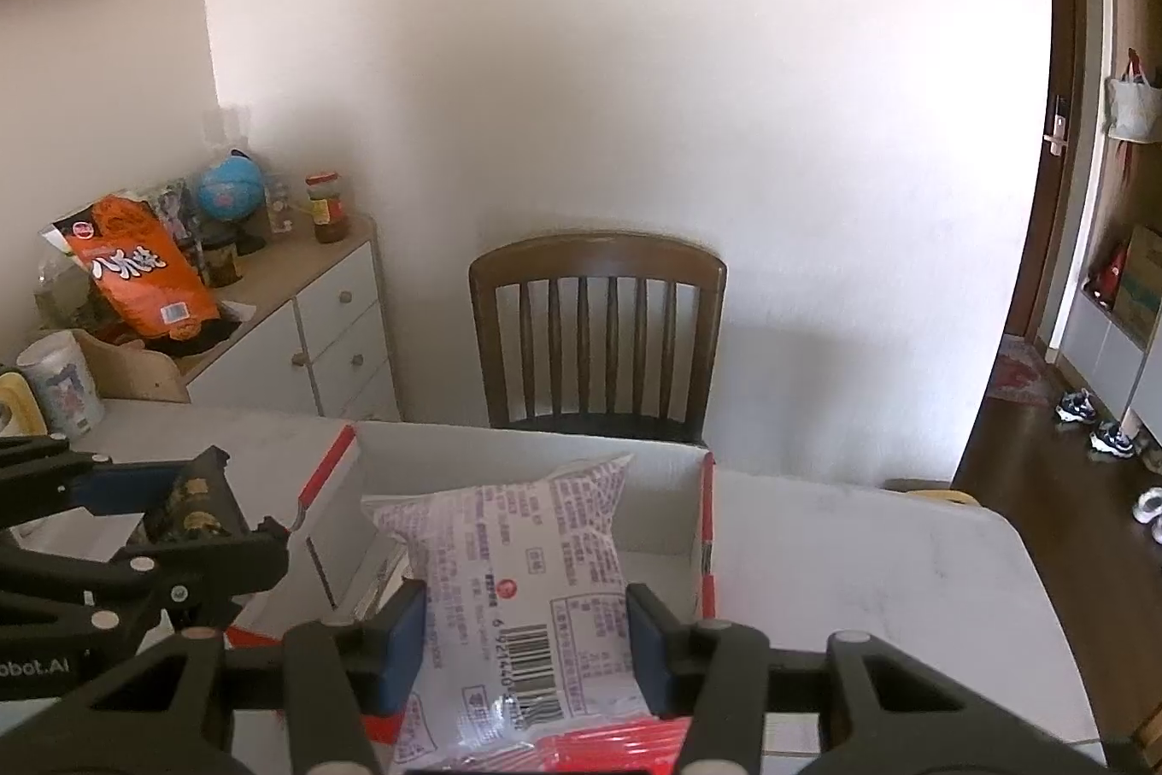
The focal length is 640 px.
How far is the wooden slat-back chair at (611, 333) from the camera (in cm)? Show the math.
Real span ~ 44.2 cm
Endpoints: (474, 322), (717, 343)
Apparent span = sqrt((717 - 474)**2 + (343 - 322)**2) = 244 px
Distance from the camera = focal length * real span / apparent span = 640 * 44.2 / 244 = 115.9 cm
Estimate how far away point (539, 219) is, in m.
1.125
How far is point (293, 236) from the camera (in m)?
1.209
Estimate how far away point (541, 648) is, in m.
0.129
